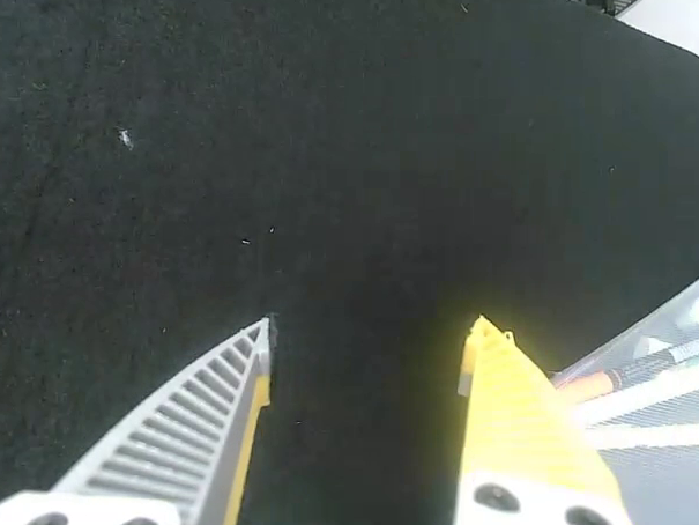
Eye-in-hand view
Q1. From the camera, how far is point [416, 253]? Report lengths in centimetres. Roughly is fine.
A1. About 30 centimetres.

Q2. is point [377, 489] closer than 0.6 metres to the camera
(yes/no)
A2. Yes.

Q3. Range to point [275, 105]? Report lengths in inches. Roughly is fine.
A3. Close to 12 inches.

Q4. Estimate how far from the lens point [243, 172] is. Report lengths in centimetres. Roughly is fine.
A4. Approximately 28 centimetres.

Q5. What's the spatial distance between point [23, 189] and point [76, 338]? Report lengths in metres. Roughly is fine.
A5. 0.08 metres

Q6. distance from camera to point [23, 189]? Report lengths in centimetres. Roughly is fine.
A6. 25 centimetres, roughly.

